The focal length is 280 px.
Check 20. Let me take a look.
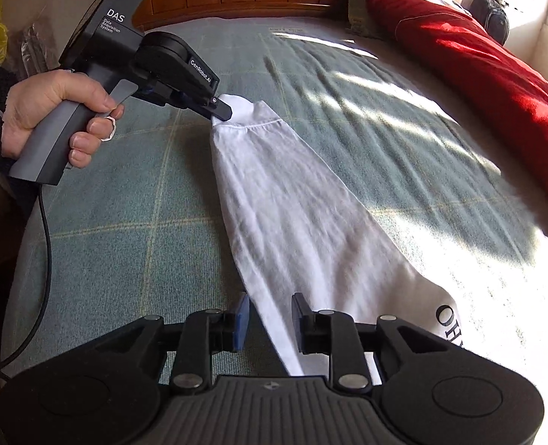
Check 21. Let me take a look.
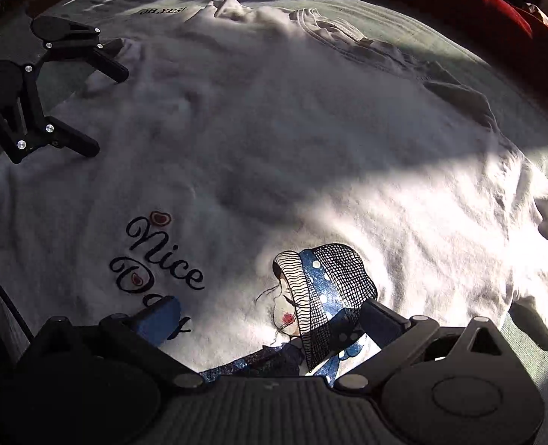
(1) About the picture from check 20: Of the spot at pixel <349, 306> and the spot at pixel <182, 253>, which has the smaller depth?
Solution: spot at pixel <349, 306>
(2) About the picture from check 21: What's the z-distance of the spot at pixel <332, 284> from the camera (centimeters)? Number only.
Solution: 15.6
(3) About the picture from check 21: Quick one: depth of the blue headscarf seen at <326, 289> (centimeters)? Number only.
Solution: 15.4
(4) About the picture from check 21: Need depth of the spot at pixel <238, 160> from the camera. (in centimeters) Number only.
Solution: 18.6
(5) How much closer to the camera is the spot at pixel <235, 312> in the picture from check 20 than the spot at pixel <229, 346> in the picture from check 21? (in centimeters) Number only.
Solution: 3.5
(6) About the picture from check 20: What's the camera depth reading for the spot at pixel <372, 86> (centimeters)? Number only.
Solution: 45.1
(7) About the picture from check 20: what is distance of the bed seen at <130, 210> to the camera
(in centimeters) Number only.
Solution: 24.3
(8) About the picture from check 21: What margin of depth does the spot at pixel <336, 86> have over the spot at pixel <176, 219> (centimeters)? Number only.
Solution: 5.4
